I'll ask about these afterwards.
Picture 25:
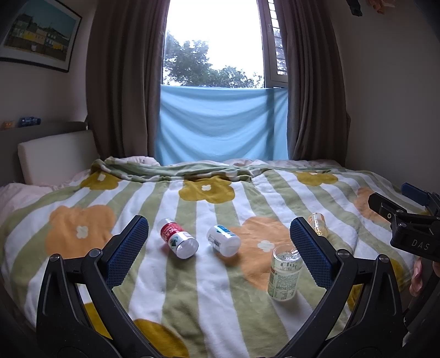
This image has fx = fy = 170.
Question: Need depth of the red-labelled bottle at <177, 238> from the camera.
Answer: 36.4 centimeters

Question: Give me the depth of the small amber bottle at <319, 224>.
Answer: 40.2 centimeters

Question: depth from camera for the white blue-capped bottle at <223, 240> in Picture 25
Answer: 36.9 centimeters

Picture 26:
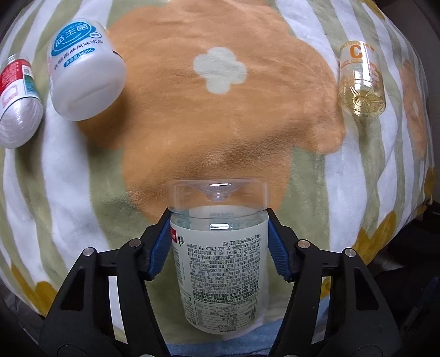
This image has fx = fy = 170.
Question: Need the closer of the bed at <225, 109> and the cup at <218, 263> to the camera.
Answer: The cup

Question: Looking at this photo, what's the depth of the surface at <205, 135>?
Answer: 12.4 centimeters

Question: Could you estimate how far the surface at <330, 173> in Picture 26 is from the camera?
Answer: 14.1 centimeters

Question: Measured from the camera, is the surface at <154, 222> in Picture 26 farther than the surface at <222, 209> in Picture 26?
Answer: Yes

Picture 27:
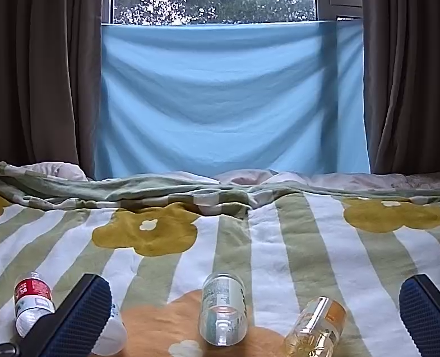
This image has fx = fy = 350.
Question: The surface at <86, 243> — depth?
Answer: 69.2 centimeters

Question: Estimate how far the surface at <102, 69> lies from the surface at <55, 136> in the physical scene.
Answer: 33.4 centimeters

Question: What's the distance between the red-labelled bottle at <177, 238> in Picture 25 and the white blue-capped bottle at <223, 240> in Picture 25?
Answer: 10.7 centimeters

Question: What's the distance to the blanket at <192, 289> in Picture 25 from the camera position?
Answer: 27.1 centimeters

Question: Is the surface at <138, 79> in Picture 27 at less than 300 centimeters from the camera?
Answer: Yes

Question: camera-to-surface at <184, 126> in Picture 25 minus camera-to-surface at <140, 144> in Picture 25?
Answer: 19.4 centimeters

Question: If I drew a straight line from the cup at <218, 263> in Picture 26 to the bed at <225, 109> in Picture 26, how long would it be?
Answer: 10.6 centimeters

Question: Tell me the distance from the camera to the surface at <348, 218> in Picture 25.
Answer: 45.3 centimeters

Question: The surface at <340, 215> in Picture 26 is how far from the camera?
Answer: 14.2 centimeters

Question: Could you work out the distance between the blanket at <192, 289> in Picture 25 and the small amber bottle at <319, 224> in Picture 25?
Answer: 36.9 centimeters

